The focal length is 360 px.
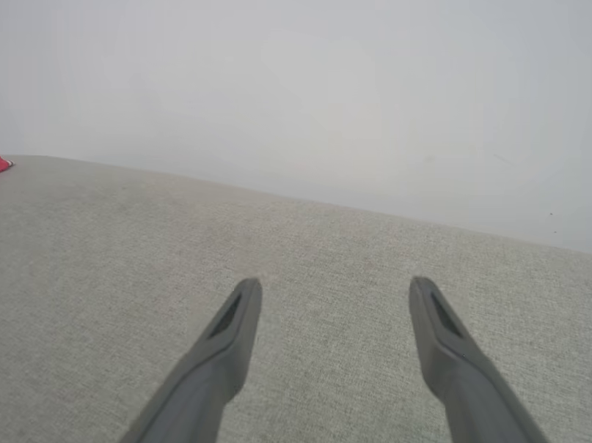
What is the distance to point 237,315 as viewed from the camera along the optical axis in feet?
0.303

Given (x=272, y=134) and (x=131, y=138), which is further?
(x=131, y=138)

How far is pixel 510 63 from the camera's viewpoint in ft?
1.176

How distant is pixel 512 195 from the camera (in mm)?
428

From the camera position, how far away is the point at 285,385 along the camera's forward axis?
0.622 feet

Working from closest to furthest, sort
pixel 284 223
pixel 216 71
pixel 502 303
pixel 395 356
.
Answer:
1. pixel 395 356
2. pixel 502 303
3. pixel 284 223
4. pixel 216 71

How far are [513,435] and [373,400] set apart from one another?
0.134 meters

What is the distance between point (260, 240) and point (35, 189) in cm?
28.1

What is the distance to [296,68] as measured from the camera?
0.457m

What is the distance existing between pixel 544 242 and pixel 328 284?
13.58 inches

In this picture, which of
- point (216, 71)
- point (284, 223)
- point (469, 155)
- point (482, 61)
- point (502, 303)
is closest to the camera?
point (502, 303)

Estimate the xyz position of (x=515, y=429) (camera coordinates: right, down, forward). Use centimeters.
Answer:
(3.7, 3.6, 5.8)

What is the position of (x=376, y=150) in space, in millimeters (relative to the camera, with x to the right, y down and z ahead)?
(105, -93, 470)

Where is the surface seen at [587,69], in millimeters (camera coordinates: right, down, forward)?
(287, -151, 333)

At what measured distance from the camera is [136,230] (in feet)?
1.069

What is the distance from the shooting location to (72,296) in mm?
257

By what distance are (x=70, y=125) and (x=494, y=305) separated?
0.747 m

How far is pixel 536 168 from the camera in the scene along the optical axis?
400 millimetres

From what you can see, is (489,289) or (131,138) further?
(131,138)

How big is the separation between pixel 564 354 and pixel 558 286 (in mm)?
66

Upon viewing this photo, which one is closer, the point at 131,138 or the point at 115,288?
the point at 115,288

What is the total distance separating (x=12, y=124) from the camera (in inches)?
30.77

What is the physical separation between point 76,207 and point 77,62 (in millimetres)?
363
